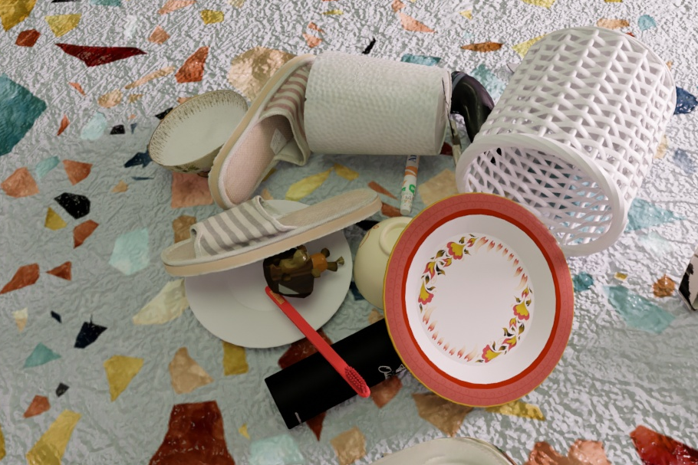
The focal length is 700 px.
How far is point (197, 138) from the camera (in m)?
0.914
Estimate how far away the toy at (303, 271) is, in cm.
82.5
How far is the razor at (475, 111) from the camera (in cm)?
93.0
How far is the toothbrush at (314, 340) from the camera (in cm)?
76.6
